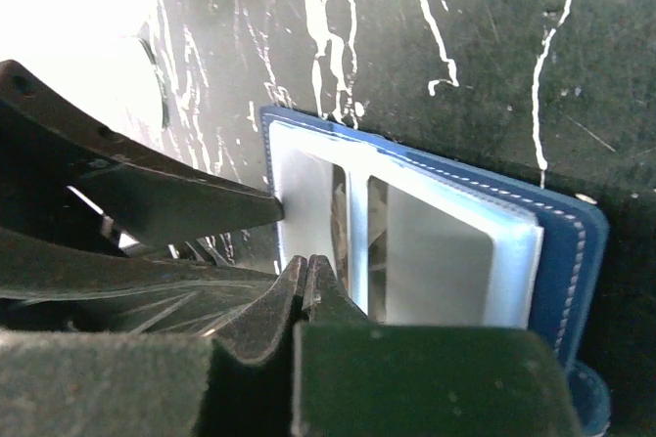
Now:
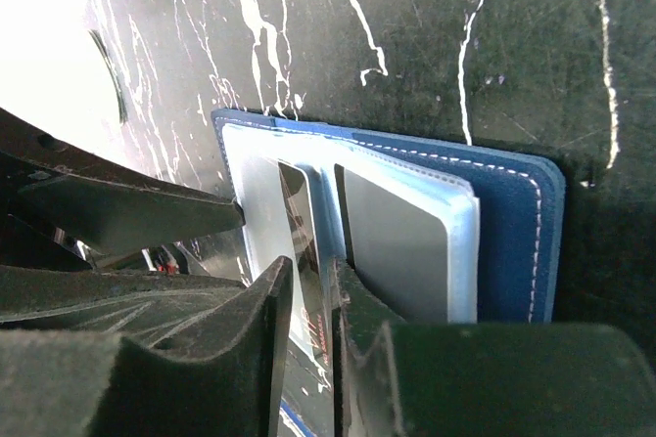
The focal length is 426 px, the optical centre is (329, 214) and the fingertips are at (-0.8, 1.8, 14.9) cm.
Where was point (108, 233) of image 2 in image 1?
[152, 223]
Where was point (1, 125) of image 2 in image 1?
[68, 116]
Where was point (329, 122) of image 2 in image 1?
[388, 134]
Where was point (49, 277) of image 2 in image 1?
[107, 261]
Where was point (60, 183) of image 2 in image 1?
[116, 171]
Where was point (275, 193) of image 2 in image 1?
[320, 193]
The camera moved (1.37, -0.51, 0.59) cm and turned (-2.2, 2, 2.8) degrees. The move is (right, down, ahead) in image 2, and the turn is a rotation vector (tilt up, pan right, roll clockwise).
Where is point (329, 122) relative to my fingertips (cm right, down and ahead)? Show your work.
In image 1: (388, 134)
Lens distortion: small
Without the rotation = (388, 134) rotated by (2.2, -2, -2.8) degrees = (369, 115)
Disparity in x = 369 - 329 = 40 px
Pixels from centre = 369 - 329 = 40 px
Depth = (focal length * move right - pixels from centre * move ahead) / disparity = (426 * 1.37 - 40 * 0.59) / 40 = (583.62 - 23.6) / 40 = 560.02 / 40 = 14.0 cm
Right of the camera = (x - centre x) * depth / focal length = (329 - 329) * 14.0 / 426 = 0.0 cm
Down from the camera = (y - centre y) * depth / focal length = (122 - 214) * 14.0 / 426 = -3.0 cm
From the fingertips = (right, down, depth) - fingertips = (0.0, -3.0, 14.0) - (-0.8, 1.8, 14.9) = (0.8, -4.8, -0.9) cm
Between the fingers? no
